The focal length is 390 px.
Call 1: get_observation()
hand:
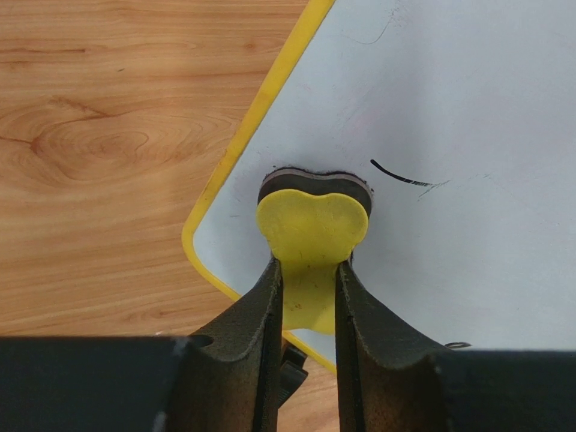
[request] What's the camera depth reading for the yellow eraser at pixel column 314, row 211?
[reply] The yellow eraser at pixel column 314, row 211 sits about 126 mm away.
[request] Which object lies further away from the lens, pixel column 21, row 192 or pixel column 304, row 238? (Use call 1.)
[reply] Pixel column 21, row 192 is further.
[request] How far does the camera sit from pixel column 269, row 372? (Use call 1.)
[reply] Estimated at 99 mm.
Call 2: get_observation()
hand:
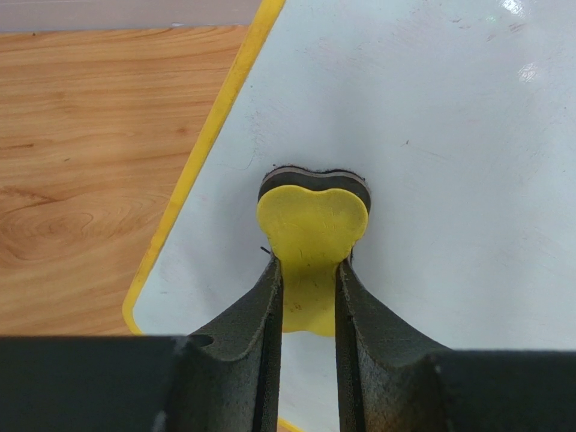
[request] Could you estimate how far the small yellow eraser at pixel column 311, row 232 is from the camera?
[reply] Depth: 130 mm.
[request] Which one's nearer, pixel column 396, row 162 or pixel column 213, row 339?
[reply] Should be pixel column 213, row 339.
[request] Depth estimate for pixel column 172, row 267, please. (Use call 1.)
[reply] 232 mm or so.
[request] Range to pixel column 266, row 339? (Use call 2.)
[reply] It's about 90 mm away.
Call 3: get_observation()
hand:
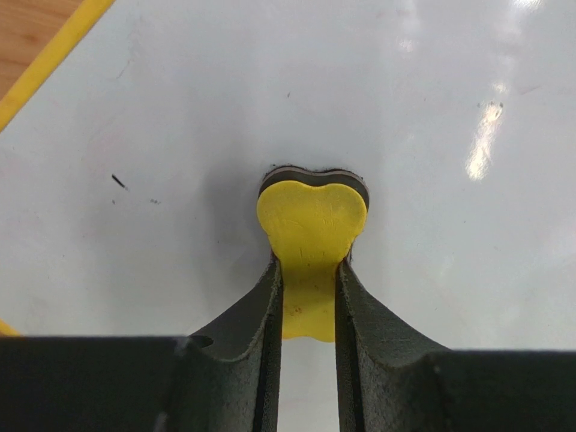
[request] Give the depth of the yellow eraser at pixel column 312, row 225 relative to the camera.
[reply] 129 mm, roughly.
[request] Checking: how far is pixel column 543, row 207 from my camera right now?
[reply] Roughly 143 mm.
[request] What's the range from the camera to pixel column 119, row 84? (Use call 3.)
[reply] That's 132 mm.
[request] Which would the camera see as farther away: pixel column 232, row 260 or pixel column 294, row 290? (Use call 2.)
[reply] Pixel column 232, row 260 is further.
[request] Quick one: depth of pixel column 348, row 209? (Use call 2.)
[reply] 125 mm from the camera.
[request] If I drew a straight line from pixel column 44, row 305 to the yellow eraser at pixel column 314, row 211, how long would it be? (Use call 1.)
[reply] Just about 176 mm.
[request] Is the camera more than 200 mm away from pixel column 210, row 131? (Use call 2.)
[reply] No.
